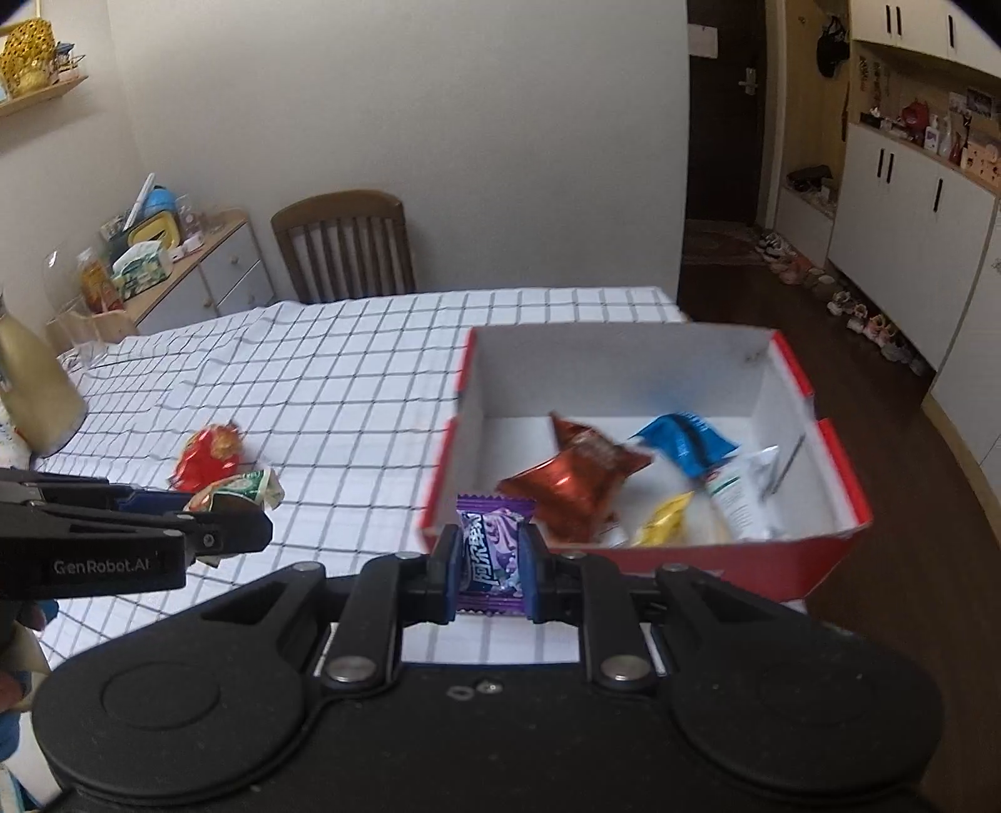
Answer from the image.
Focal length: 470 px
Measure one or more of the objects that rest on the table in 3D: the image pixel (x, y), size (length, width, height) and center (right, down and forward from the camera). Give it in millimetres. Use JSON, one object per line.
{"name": "red snack packet", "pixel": [574, 491], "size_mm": [80, 72, 82], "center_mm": [54, 63, 330]}

